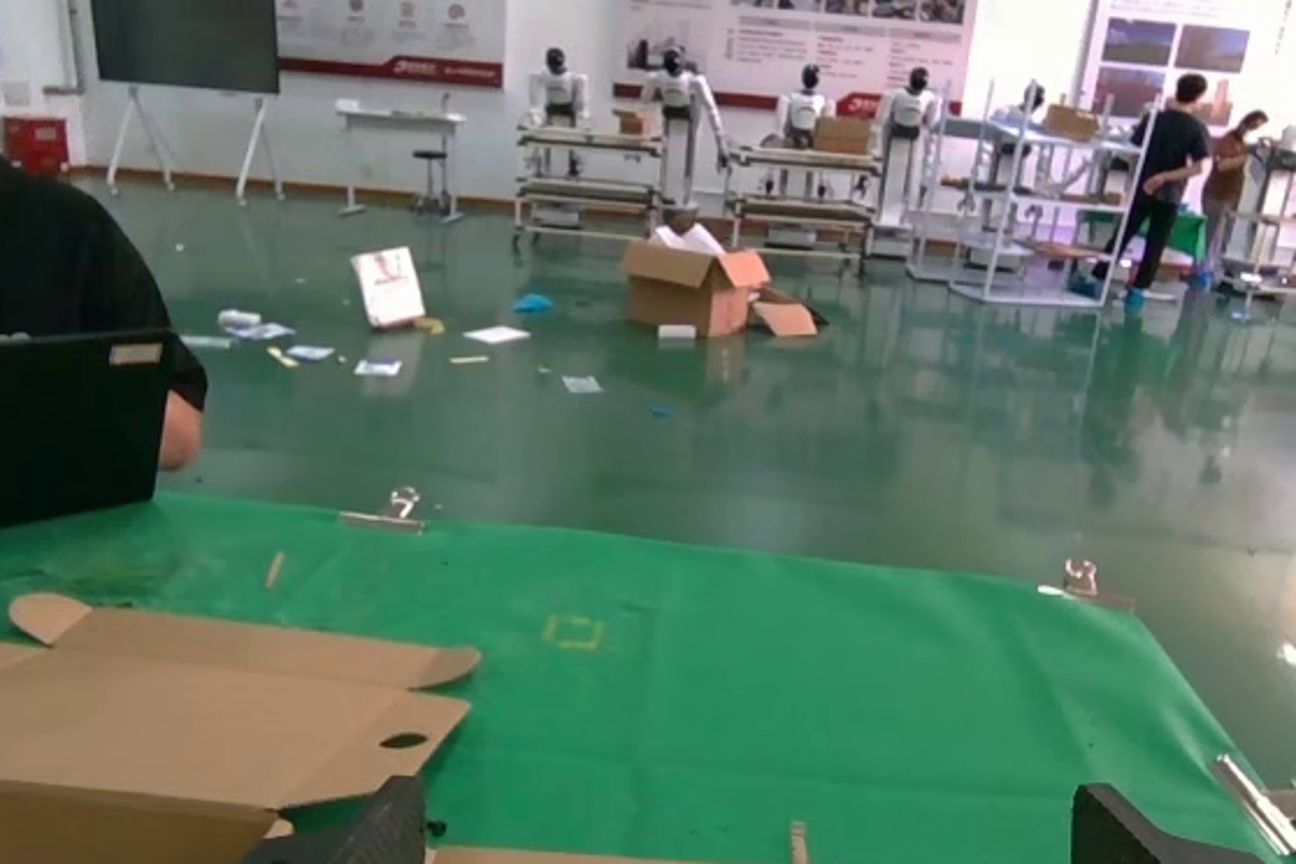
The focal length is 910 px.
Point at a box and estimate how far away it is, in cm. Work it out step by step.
Location: (677, 286)
Endpoints: (628, 283), (748, 296)
Apparent span = √((748 - 628)² + (296 - 283)²) = 121 px
True span ≈ 58.3 cm
Depth = focal length × true span / apparent span = 910 × 58.3 / 121 = 438.5 cm
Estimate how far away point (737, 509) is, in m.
2.677
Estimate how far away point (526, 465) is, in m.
2.848
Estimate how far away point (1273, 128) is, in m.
5.551
